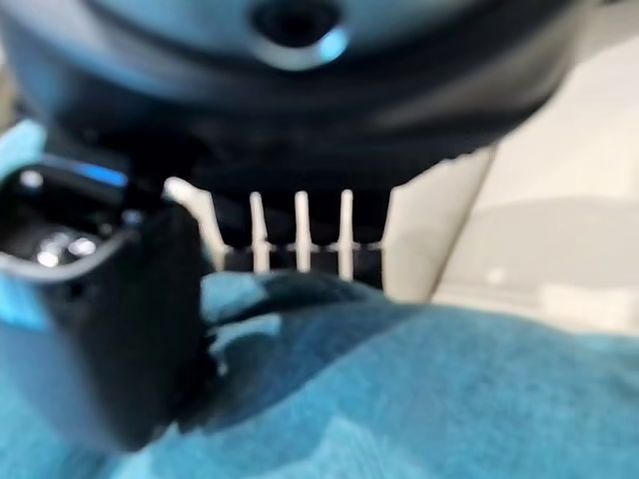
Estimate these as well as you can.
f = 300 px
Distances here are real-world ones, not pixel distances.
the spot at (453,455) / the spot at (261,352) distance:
2 inches.
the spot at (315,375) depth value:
3 inches.
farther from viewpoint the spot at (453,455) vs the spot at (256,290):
The spot at (256,290).
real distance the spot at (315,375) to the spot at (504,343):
2 inches.
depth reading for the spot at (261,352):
3 inches.
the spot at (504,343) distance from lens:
3 inches.
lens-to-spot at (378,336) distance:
3 inches.
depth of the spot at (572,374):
3 inches.
